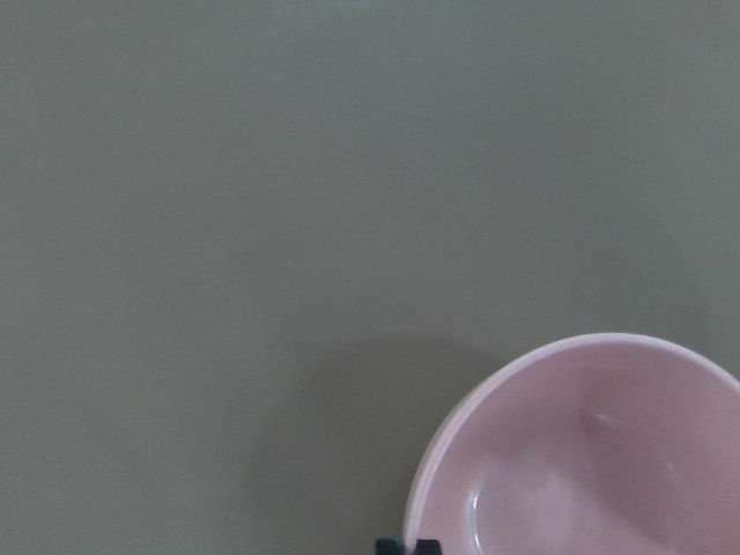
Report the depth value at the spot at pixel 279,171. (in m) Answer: 0.208
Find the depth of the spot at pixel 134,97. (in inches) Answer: 7.9
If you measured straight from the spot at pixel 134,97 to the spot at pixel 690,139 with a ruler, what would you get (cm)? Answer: 24.5
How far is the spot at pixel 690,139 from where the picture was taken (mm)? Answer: 253
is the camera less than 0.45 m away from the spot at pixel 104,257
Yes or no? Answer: yes
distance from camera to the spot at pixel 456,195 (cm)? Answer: 22.2
